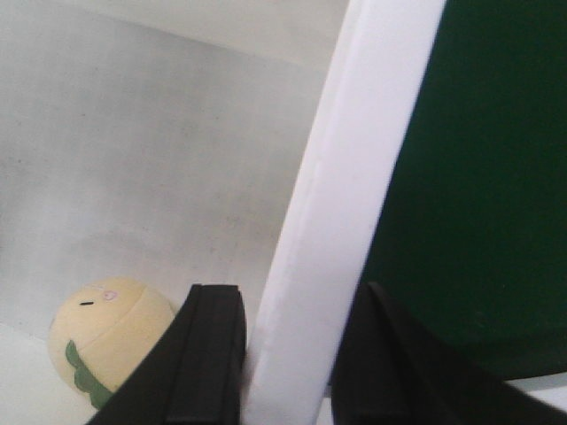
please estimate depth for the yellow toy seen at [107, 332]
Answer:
245 mm
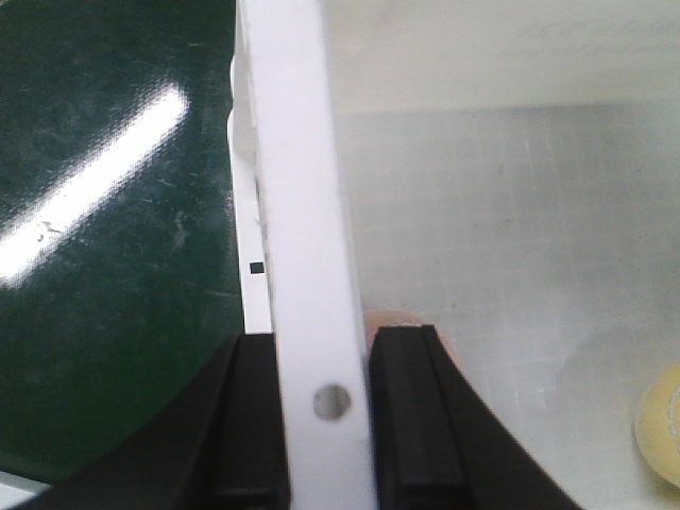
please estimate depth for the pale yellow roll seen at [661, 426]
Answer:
308 mm
